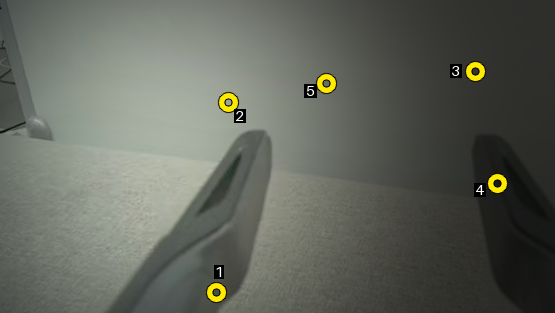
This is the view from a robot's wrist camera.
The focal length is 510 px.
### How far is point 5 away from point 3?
189 millimetres

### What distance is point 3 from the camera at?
563 millimetres

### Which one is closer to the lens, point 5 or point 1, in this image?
point 1

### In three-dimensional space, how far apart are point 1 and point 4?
51 millimetres

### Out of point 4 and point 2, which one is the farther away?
point 2

